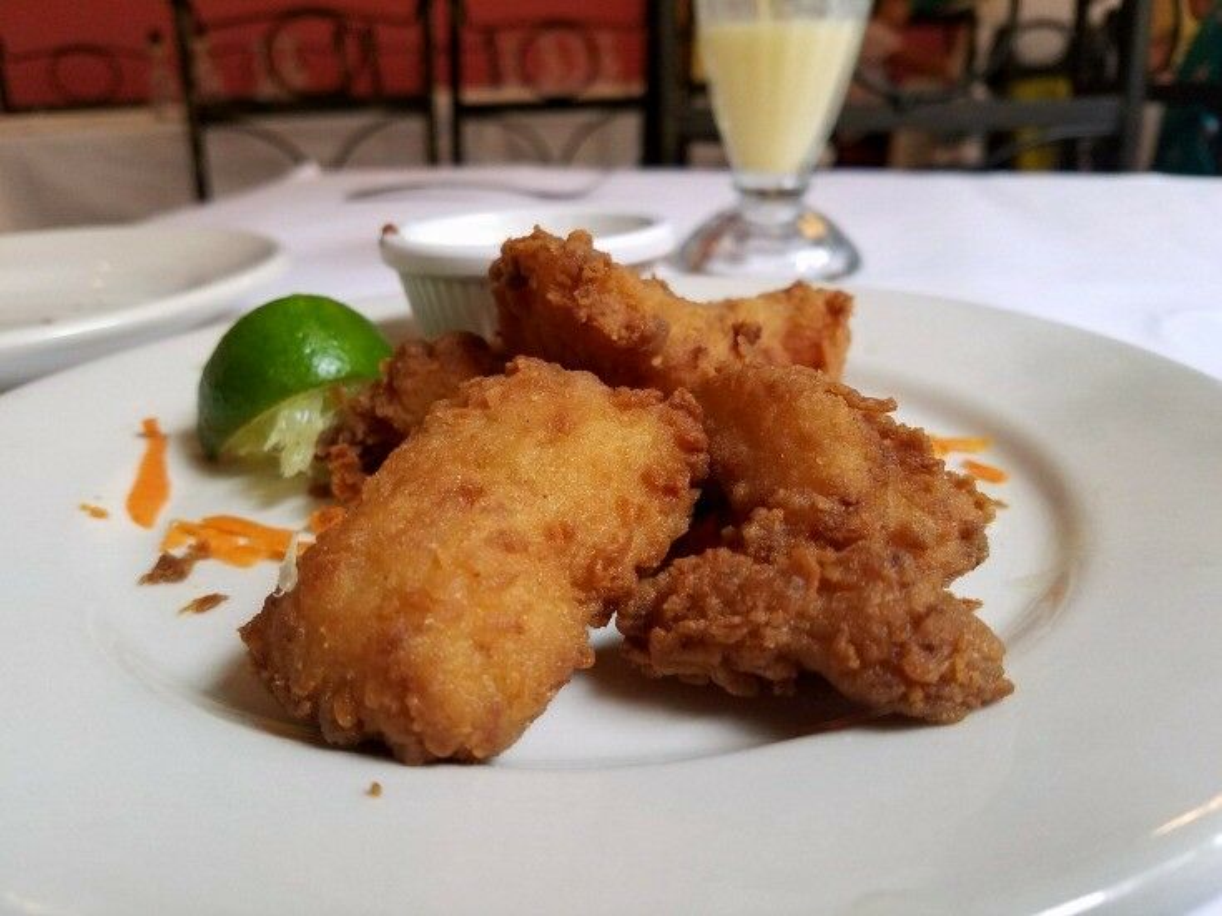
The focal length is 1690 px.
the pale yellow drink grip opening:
58 mm
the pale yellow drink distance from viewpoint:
570 mm
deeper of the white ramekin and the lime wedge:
the white ramekin
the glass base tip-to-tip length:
59 mm
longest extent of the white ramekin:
71 mm
